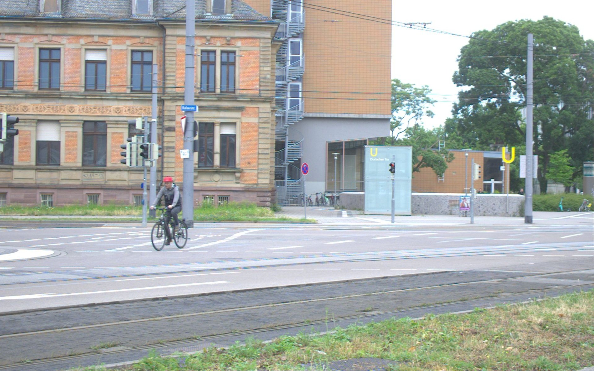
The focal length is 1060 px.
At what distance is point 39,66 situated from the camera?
60.4 metres

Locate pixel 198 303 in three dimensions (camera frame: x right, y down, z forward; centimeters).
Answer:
(-119, 150, 1307)

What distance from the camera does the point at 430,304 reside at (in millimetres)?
13425

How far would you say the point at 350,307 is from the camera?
509 inches

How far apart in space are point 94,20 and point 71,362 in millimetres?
53390

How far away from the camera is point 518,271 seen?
1938cm

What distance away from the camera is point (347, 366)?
7863 millimetres

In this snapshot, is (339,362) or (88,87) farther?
(88,87)

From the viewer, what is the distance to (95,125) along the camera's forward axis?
200 feet

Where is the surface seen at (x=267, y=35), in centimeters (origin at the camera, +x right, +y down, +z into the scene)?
(-158, -831, 6053)

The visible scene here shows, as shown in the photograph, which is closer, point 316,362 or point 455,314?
point 316,362

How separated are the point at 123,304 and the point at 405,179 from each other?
170ft

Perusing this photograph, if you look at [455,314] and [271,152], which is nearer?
[455,314]

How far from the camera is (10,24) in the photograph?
198 feet

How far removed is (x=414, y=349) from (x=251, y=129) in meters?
51.8

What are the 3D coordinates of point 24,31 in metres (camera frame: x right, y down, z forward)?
(-15.39, -8.49, 60.28)

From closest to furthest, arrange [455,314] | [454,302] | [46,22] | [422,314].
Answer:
[455,314] < [422,314] < [454,302] < [46,22]

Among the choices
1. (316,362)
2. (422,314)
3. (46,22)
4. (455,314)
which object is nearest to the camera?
(316,362)

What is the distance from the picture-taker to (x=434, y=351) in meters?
8.84

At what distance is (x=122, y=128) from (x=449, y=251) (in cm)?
3697

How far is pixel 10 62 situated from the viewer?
60.4m

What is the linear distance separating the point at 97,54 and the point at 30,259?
129ft

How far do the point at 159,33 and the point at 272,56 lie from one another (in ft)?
21.8
